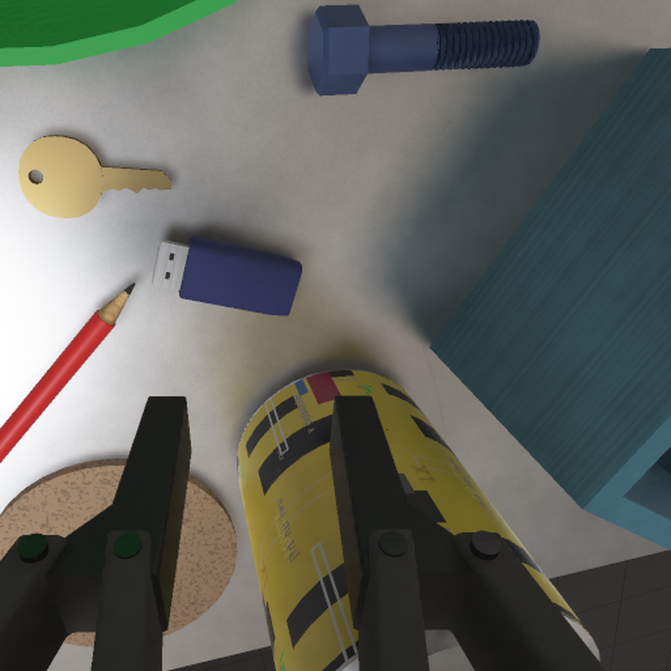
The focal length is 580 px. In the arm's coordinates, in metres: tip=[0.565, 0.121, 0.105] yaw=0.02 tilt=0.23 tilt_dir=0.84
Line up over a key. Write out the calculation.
Key: at (76, 177)
Going straight down, the gripper lands at: (227, 308)
Error right in the picture ≈ -0.042 m
Error up in the picture ≈ 0.044 m
Picture right, in the arm's axes = (cos(yaw), sin(yaw)) = (cos(0.02), sin(0.02)) = (1.000, 0.020)
Picture up, in the arm's axes = (-sin(yaw), cos(yaw)) = (-0.020, 1.000)
Move = error right · picture right + error up · picture up = -0.042 · (1.000, 0.020) + 0.044 · (-0.020, 1.000) = (-0.043, 0.043) m
Target = tip + move = (0.565, 0.121) + (-0.043, 0.043) = (0.522, 0.164) m
Distance to move = √((-0.043)² + 0.043²) = 0.061 m
Lined up before the move (within 0.02 m)? 0.061 ≥ 0.02, so no
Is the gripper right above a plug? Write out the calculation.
Plug: at (228, 275)
Going straight down, the gripper lands at: (227, 308)
Error right in the picture ≈ -0.001 m
Error up in the picture ≈ 0.015 m
Picture right, in the arm's axes = (cos(yaw), sin(yaw)) = (cos(0.02), sin(0.02)) = (1.000, 0.020)
Picture up, in the arm's axes = (-sin(yaw), cos(yaw)) = (-0.020, 1.000)
Move = error right · picture right + error up · picture up = -0.001 · (1.000, 0.020) + 0.015 · (-0.020, 1.000) = (-0.001, 0.015) m
Target = tip + move = (0.565, 0.121) + (-0.001, 0.015) = (0.564, 0.136) m
Distance to move = √((-0.001)² + 0.015²) = 0.015 m
Lined up (within 0.02 m)? 0.015 < 0.02, so yes
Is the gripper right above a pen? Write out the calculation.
Pen: at (46, 390)
Going straight down, the gripper lands at: (227, 308)
Error right in the picture ≈ -0.060 m
Error up in the picture ≈ -0.022 m
Picture right, in the arm's axes = (cos(yaw), sin(yaw)) = (cos(0.02), sin(0.02)) = (1.000, 0.020)
Picture up, in the arm's axes = (-sin(yaw), cos(yaw)) = (-0.020, 1.000)
Move = error right · picture right + error up · picture up = -0.060 · (1.000, 0.020) + (-0.022) · (-0.020, 1.000) = (-0.060, -0.023) m
Target = tip + move = (0.565, 0.121) + (-0.060, -0.023) = (0.505, 0.098) m
Distance to move = √((-0.060)² + (-0.023)²) = 0.064 m
Lined up (within 0.02 m)? 0.064 ≥ 0.02, so no
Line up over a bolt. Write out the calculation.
Bolt: at (408, 47)
Going straight down, the gripper lands at: (227, 308)
Error right in the picture ≈ 0.049 m
Error up in the picture ≈ 0.077 m
Picture right, in the arm's axes = (cos(yaw), sin(yaw)) = (cos(0.02), sin(0.02)) = (1.000, 0.020)
Picture up, in the arm's axes = (-sin(yaw), cos(yaw)) = (-0.020, 1.000)
Move = error right · picture right + error up · picture up = 0.049 · (1.000, 0.020) + 0.077 · (-0.020, 1.000) = (0.047, 0.078) m
Target = tip + move = (0.565, 0.121) + (0.047, 0.078) = (0.612, 0.199) m
Distance to move = √(0.047² + 0.078²) = 0.091 m
Lined up before the move (within 0.02 m)? 0.091 ≥ 0.02, so no
